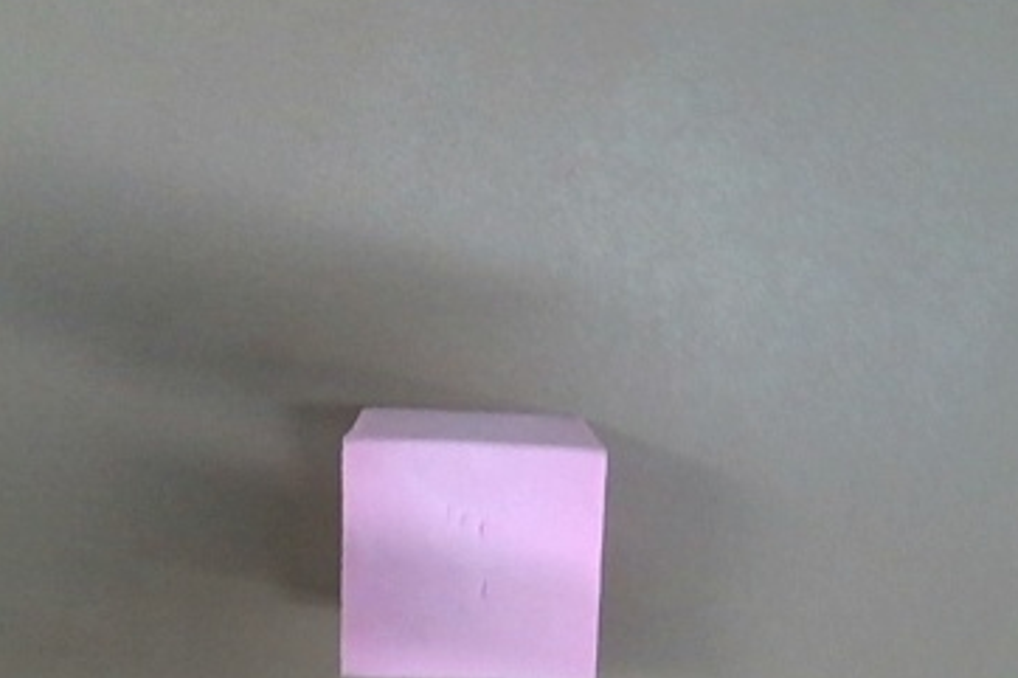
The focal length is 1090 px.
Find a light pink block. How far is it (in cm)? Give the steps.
Location: (473, 547)
Opposite edges: (343, 544), (604, 555)
Span in pixels = sqrt((604 - 343)^2 + (555 - 544)^2) = 261 px
Real span ≈ 6.3 cm
Distance from the camera = focal length * real span / span in pixels = 1090 * 6.3 / 261 = 26.3 cm
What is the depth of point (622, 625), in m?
0.326
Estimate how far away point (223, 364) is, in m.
0.317
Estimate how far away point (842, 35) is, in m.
0.301
